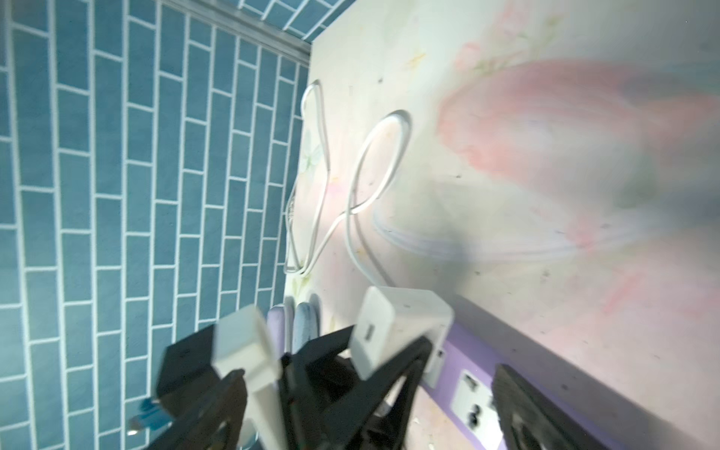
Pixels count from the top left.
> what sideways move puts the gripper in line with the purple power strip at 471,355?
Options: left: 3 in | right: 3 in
right: 3 in
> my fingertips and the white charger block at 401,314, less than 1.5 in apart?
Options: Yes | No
No
